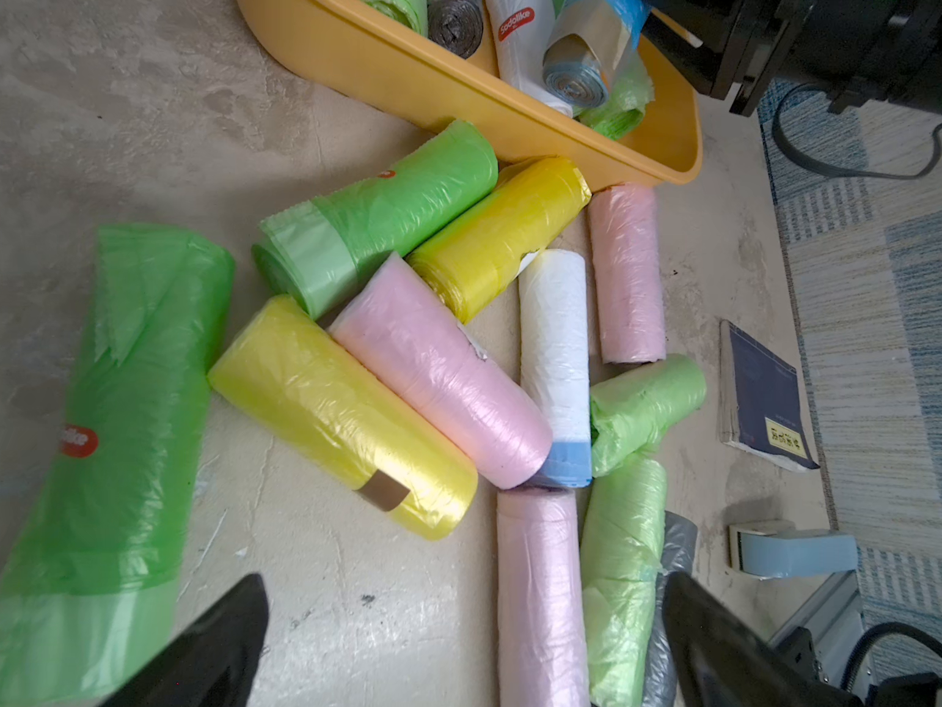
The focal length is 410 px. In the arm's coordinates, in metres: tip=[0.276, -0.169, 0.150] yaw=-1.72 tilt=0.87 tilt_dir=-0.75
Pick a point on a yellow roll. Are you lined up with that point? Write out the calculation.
Yellow roll: at (285, 373)
Going straight down, the gripper lands at: (318, 517)
Error right in the picture ≈ -0.028 m
Error up in the picture ≈ 0.057 m
Picture right, in the arm's axes = (cos(yaw), sin(yaw)) = (cos(-1.72), sin(-1.72)) = (-0.149, -0.989)
Picture up, in the arm's axes = (-sin(yaw), cos(yaw)) = (0.989, -0.149)
Move = error right × picture right + error up × picture up = -0.028 × (-0.149, -0.989) + 0.057 × (0.989, -0.149) = (0.061, 0.019) m
Goal = tip + move = (0.276, -0.169) + (0.061, 0.019) = (0.337, -0.150) m
Length of the move = √(0.061² + 0.019²) = 0.064 m
Lined up (within 0.02 m)? 0.064 ≥ 0.02, so no
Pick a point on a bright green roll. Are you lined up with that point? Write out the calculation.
Bright green roll: at (647, 399)
Going straight down, the gripper lands at: (318, 517)
Error right in the picture ≈ 0.208 m
Error up in the picture ≈ 0.063 m
Picture right, in the arm's axes = (cos(yaw), sin(yaw)) = (cos(-1.72), sin(-1.72)) = (-0.149, -0.989)
Picture up, in the arm's axes = (-sin(yaw), cos(yaw)) = (0.989, -0.149)
Move = error right × picture right + error up × picture up = 0.208 × (-0.149, -0.989) + 0.063 × (0.989, -0.149) = (0.031, -0.215) m
Goal = tip + move = (0.276, -0.169) + (0.031, -0.215) = (0.307, -0.384) m
Length of the move = √(0.031² + (-0.215)²) = 0.217 m
Lined up (within 0.02 m)? 0.217 ≥ 0.02, so no
